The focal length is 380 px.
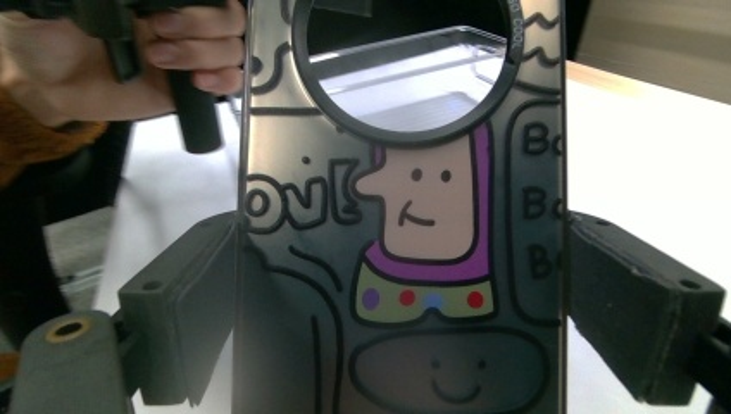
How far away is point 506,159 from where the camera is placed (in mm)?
75

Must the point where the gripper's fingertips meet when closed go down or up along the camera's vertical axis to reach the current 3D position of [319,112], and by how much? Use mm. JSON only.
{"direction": "up", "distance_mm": 26}

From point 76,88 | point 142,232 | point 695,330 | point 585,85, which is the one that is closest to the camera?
point 695,330

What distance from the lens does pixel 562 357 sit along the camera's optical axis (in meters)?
0.07

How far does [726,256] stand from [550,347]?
217mm

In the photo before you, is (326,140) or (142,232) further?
(142,232)

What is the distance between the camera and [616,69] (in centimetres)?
141.4

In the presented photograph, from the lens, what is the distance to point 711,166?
0.913 ft

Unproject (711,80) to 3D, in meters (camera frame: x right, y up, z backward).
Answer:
(1.096, 0.400, -1.180)

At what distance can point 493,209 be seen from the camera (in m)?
0.07

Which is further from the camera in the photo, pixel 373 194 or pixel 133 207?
pixel 133 207

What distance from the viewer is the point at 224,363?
7.49 inches

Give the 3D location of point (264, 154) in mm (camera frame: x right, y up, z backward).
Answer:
(-20, 11, -76)

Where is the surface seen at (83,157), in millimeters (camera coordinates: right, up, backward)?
(-283, 49, -374)

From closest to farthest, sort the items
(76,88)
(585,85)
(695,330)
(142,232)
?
1. (695,330)
2. (76,88)
3. (142,232)
4. (585,85)

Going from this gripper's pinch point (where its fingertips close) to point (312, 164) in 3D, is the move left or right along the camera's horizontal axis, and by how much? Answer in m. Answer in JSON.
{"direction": "left", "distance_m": 0.019}

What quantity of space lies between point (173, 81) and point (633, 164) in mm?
332

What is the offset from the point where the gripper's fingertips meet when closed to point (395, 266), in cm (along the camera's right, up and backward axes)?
(-0.3, -0.5, 3.7)

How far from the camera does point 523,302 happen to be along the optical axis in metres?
0.07

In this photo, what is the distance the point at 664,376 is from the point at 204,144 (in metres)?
0.24

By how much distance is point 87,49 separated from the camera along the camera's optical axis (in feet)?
0.66

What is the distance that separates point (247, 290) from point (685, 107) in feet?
1.57

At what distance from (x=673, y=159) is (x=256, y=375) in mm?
348

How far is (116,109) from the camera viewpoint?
226mm

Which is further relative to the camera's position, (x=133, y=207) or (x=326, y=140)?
(x=133, y=207)

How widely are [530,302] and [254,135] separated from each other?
6.5 cm

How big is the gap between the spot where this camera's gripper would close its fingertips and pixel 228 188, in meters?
0.25
